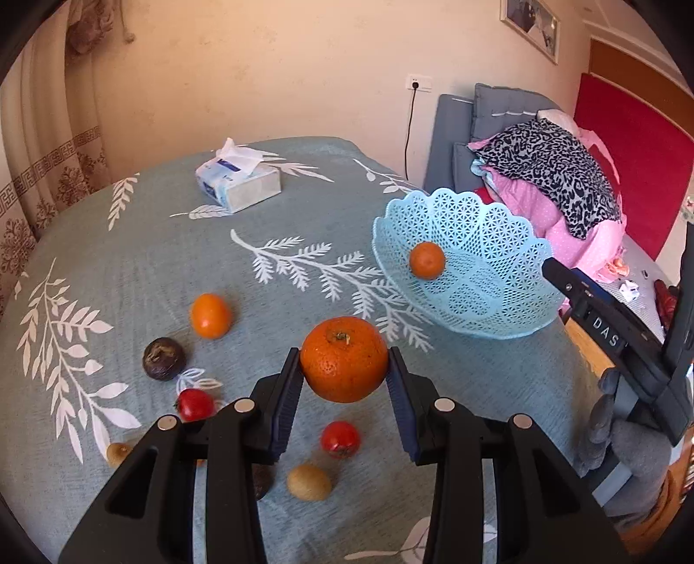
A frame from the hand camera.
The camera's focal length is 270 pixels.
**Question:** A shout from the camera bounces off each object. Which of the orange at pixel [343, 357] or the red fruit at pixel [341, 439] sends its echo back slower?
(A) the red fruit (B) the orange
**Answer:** (A) the red fruit

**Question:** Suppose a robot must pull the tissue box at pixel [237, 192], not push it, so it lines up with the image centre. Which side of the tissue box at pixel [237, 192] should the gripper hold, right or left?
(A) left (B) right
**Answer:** (B) right

